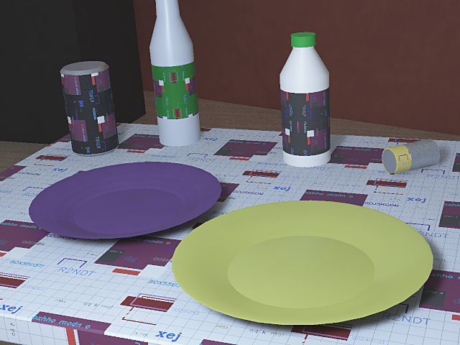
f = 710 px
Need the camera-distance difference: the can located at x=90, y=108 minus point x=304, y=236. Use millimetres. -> 252 mm
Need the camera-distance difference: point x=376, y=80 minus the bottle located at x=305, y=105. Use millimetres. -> 2808 mm
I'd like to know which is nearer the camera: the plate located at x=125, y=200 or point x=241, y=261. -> point x=241, y=261
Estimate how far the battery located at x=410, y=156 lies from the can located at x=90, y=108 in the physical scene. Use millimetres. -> 426 mm
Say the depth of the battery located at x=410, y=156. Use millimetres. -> 843 mm
